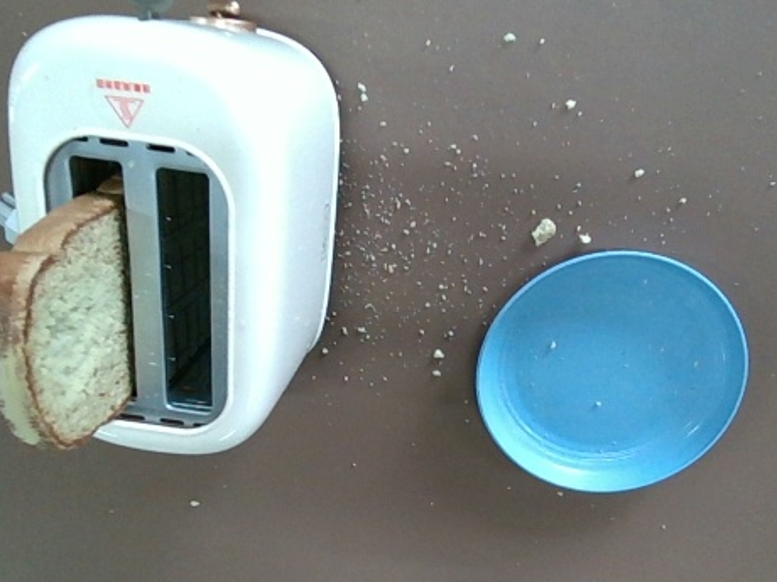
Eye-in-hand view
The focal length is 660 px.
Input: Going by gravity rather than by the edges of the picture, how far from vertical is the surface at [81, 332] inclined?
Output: about 4°
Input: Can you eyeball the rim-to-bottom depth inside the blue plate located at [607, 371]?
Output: about 0.018 meters
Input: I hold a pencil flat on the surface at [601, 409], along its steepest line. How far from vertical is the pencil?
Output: about 88°
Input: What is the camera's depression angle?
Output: about 70°
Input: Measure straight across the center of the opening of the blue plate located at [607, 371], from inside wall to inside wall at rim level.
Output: about 0.185 meters
